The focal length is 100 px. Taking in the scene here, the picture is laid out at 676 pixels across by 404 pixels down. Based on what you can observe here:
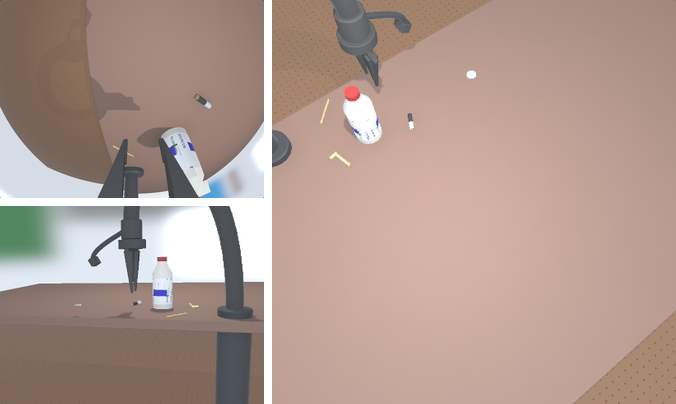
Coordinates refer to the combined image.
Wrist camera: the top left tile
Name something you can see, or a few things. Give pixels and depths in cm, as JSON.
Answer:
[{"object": "bottle", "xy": [185, 156], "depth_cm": 13.5}, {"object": "battery", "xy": [203, 101], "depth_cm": 15.1}]

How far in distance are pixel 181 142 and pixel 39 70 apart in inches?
57.87

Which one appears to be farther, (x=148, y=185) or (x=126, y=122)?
(x=148, y=185)

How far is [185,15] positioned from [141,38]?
0.247 ft

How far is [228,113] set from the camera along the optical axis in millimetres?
180

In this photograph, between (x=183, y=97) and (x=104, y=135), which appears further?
(x=104, y=135)

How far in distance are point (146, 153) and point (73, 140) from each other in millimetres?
1714

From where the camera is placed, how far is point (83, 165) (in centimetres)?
203.8

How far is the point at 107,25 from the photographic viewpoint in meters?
0.108

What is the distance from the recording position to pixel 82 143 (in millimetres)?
1488

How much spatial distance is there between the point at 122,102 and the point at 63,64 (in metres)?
1.039

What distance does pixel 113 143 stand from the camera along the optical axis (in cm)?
22.5

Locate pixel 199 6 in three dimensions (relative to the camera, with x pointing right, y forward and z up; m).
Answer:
(0.099, 0.082, 0.137)

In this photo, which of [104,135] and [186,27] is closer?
[186,27]

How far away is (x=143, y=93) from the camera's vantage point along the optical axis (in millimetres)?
157

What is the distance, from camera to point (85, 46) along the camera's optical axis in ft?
2.537

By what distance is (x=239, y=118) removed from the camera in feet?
0.633

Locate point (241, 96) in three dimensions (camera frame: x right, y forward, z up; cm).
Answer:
(27.8, 15.4, 0.8)
